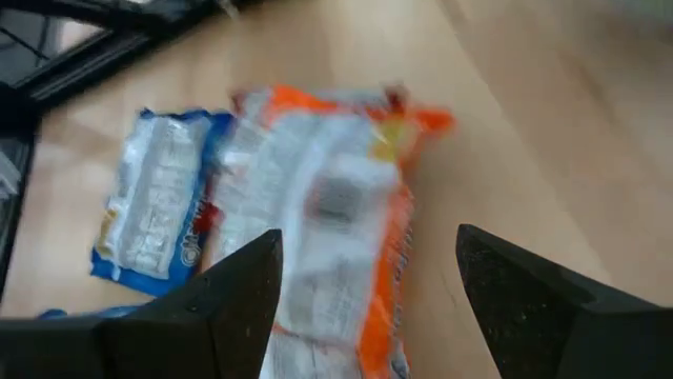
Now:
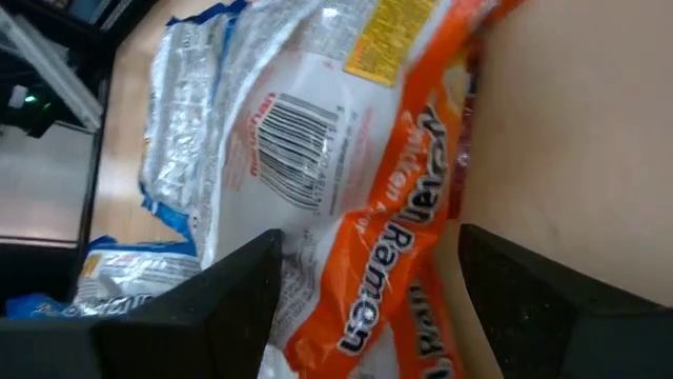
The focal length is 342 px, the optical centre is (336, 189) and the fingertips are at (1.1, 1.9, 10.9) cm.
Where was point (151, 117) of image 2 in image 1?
[123, 192]
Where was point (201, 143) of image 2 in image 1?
[183, 220]
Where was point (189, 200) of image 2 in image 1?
[168, 267]
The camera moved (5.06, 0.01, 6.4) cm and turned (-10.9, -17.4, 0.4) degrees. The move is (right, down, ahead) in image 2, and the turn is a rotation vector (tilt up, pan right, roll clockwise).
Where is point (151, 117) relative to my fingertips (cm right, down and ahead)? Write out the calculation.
Match in image 1: (123, 192)
Lens distortion: small
With the camera's turn undone = (123, 192) rotated by (10.9, 17.4, -0.4) degrees = (245, 131)
Shift in x = 245 - 151 = 94 px
Pixels from centre = 245 - 336 = -91 px
Depth = (focal length * move right - pixels from centre * move ahead) / shift = (342 * 5.06 - (-91) * 6.4) / 94 = (1730.52 - (-582.4)) / 94 = 2312.92 / 94 = 24.6 cm
Right of the camera = (x - centre x) * depth / focal length = (151 - 336) * 24.6 / 342 = -13.3 cm
Down from the camera = (y - centre y) * depth / focal length = (117 - 189) * 24.6 / 342 = -5.2 cm
From the fingertips = (right, down, depth) - fingertips = (-13.3, -5.2, 24.6) - (1.1, 1.9, 10.9) = (-14.4, -7.1, 13.7) cm
If I closed now, would that point be between the fingertips? no
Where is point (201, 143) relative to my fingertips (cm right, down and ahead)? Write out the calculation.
Match in image 1: (183, 220)
Lens distortion: small
With the camera's turn undone = (183, 220) rotated by (10.9, 17.4, -0.4) degrees = (296, 155)
Shift in x = 296 - 201 = 95 px
Pixels from centre = 296 - 336 = -40 px
Depth = (focal length * move right - pixels from centre * move ahead) / shift = (342 * 5.06 - (-40) * 6.4) / 95 = (1730.52 - (-256)) / 95 = 1986.52 / 95 = 20.9 cm
Right of the camera = (x - centre x) * depth / focal length = (201 - 336) * 20.9 / 342 = -8.2 cm
Down from the camera = (y - centre y) * depth / focal length = (143 - 189) * 20.9 / 342 = -2.8 cm
From the fingertips = (right, down, depth) - fingertips = (-8.2, -2.8, 20.9) - (1.1, 1.9, 10.9) = (-9.3, -4.7, 10.0) cm
If I closed now, would that point be between the fingertips? no
